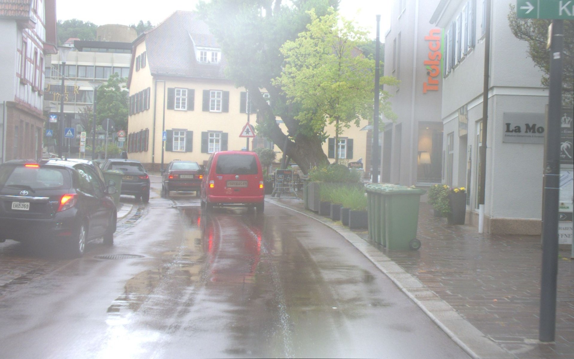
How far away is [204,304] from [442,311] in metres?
2.50

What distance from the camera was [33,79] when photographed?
3555 centimetres

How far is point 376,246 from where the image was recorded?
59.9 ft

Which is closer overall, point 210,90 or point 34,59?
point 34,59

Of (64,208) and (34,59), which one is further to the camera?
(34,59)

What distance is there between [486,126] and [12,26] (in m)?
16.6

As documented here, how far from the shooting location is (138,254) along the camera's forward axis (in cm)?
1630

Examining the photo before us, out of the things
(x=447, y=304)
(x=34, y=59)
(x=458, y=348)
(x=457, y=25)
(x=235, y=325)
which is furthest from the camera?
(x=34, y=59)

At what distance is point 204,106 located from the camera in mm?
76057

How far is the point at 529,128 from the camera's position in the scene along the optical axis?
836 inches

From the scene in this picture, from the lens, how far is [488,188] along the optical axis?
24.3 meters

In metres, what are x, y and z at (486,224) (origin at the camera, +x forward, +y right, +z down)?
(21.65, 4.26, 1.03)

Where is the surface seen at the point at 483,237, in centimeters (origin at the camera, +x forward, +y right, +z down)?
(2065, 399, 123)

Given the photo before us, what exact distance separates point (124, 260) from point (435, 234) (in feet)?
27.1

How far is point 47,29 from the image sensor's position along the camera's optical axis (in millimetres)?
38707

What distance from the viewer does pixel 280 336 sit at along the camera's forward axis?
29.5 feet

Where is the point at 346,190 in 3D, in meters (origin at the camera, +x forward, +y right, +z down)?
(26.81, 1.60, 0.38)

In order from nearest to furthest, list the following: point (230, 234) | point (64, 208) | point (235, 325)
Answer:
point (235, 325) → point (64, 208) → point (230, 234)

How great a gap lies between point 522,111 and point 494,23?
8.57 ft

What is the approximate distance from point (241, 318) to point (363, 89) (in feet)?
70.4

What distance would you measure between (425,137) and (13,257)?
81.3 ft

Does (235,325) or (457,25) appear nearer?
(235,325)

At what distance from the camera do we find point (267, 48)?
3881 centimetres
